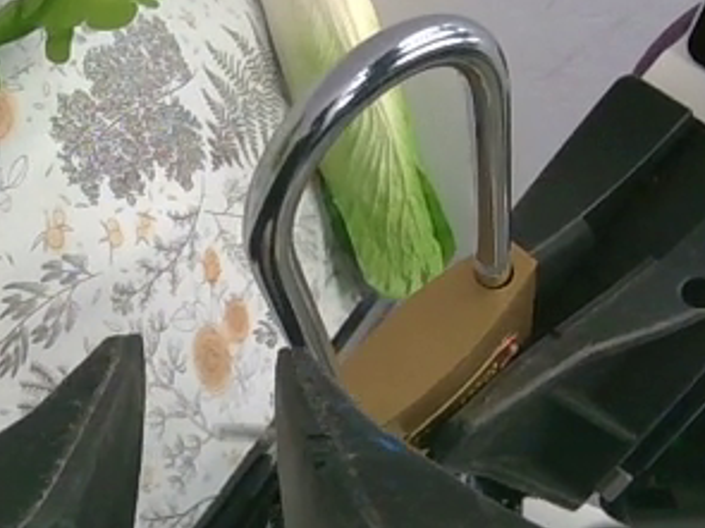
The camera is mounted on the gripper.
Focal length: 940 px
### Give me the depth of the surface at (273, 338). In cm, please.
61.5 cm

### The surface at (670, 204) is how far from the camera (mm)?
258 mm

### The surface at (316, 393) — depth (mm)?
117 mm

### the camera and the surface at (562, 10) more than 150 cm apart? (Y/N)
N

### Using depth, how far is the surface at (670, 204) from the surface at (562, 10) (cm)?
45.2 cm

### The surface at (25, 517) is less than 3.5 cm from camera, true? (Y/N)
N

